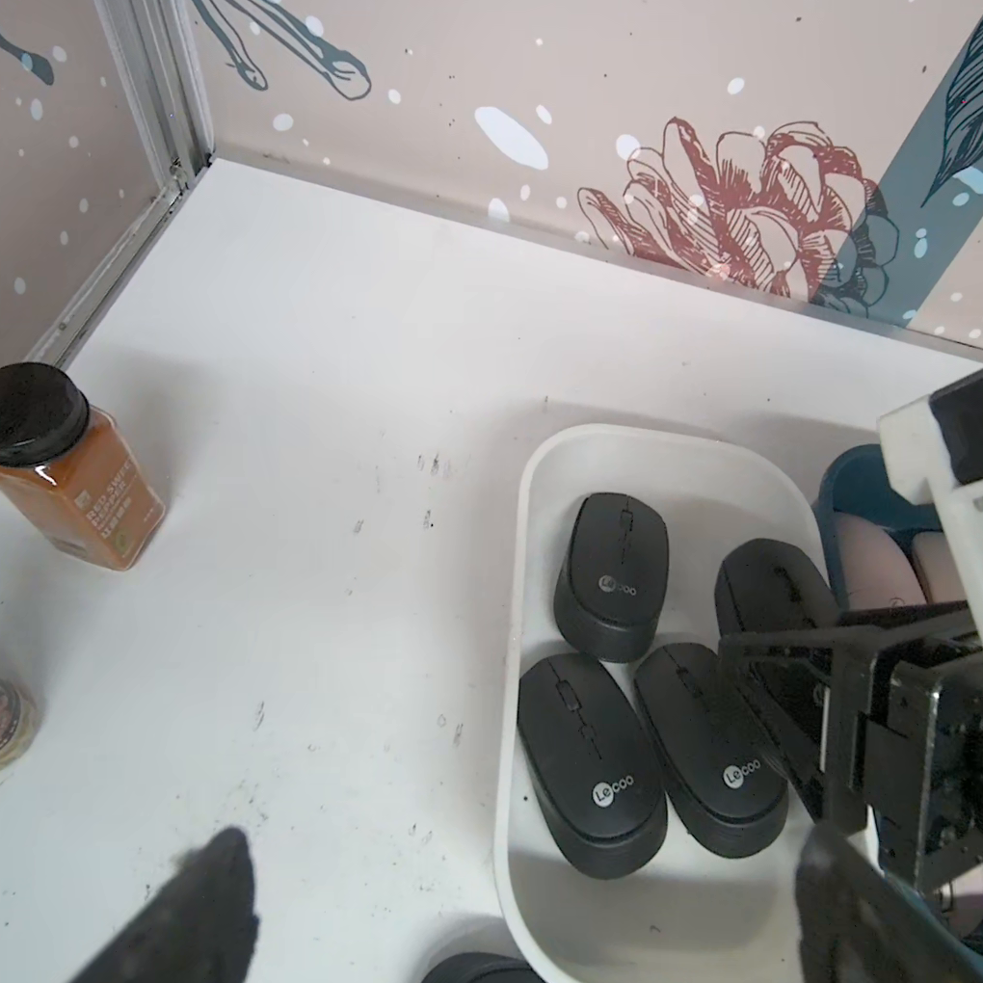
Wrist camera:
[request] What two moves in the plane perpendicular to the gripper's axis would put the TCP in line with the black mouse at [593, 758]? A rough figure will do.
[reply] 3 cm to the right; 16 cm down
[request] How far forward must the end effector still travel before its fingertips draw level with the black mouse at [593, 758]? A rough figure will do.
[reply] 16 cm
